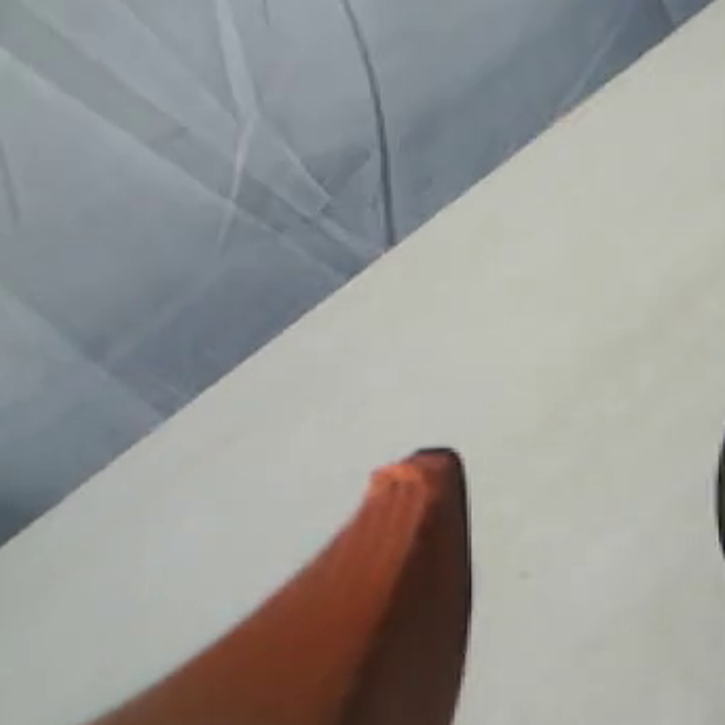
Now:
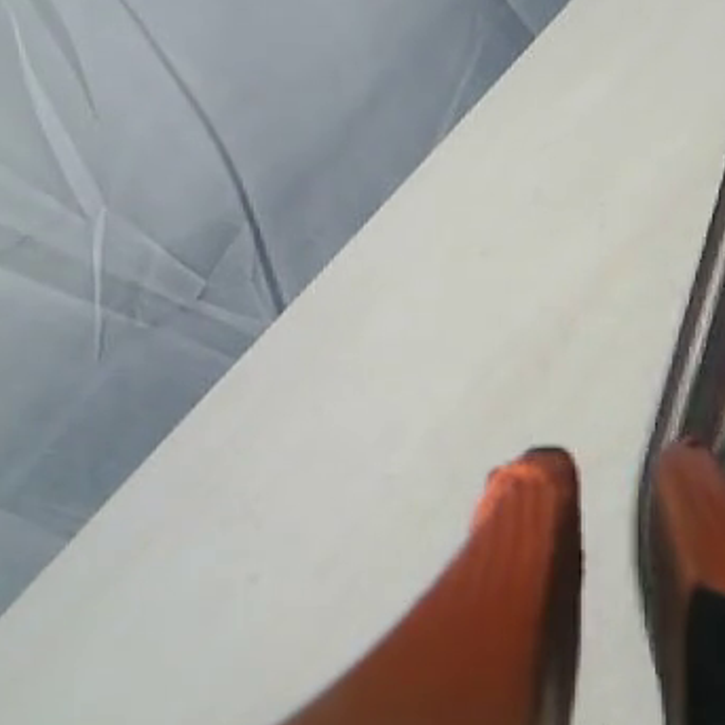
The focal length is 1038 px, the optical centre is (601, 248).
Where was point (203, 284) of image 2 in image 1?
[328, 200]
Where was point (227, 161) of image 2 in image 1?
[372, 91]
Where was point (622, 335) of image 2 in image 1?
out of view
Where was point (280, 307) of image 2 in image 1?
[393, 236]
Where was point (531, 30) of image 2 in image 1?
[673, 16]
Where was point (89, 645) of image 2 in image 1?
[190, 512]
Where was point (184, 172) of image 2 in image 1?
[333, 94]
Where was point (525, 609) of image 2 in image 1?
on the gripper
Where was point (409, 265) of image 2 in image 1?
[533, 218]
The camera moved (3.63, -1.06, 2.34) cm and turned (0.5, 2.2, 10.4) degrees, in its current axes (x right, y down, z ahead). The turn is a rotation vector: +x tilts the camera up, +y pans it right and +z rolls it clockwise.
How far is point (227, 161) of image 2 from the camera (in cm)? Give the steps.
Same point in image 1: (372, 91)
Lens distortion: small
With the camera's turn undone = (372, 91) rotated by (-0.5, -2.2, -10.4) degrees = (306, 147)
Disparity in x = 306 - 227 = 79 px
Pixels from centre = 306 - 601 = -295 px
Depth = (focal length * move right - pixels from centre * move ahead) / disparity = (1038 * 3.63 - (-295) * 2.34) / 79 = (3767.94 - (-690.3)) / 79 = 4458.24 / 79 = 56.4 cm
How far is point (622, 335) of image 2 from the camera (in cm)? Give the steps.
Same point in image 1: out of view, so can't triangulate
Estimated depth ≈ 40.2 cm
